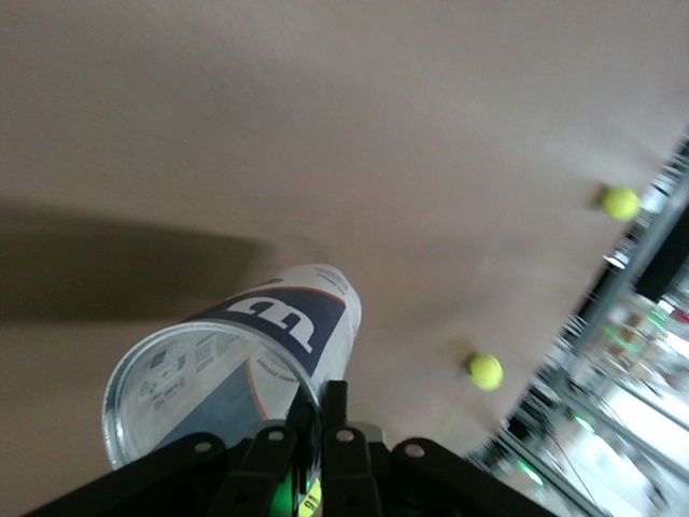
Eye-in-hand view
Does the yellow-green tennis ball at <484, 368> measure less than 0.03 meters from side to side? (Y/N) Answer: N
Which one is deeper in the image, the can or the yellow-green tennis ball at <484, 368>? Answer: yellow-green tennis ball
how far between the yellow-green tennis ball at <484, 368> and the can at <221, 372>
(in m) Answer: 0.705
